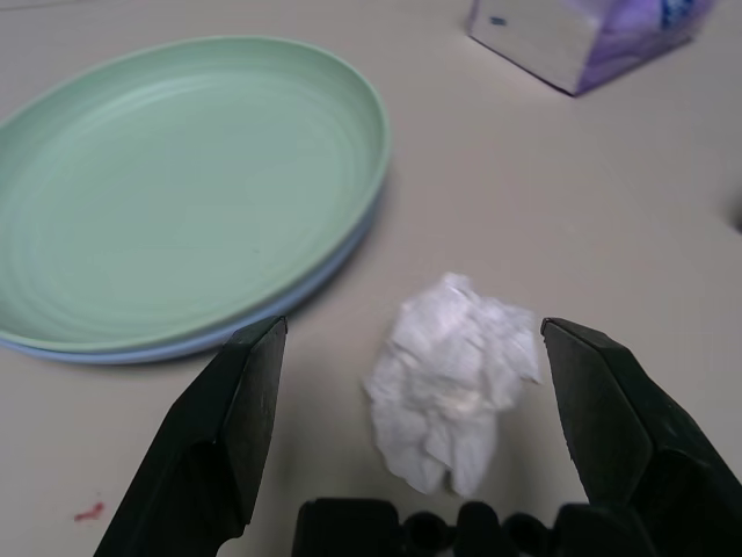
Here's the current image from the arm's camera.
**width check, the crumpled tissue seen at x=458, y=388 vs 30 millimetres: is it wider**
Yes.

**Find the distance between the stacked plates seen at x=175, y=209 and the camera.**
20.7 centimetres.

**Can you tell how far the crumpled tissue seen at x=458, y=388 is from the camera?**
14.6 centimetres.

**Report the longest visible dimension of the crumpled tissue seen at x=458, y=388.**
6.8 centimetres.

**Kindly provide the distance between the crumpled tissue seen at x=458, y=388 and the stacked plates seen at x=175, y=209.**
14.8 centimetres.

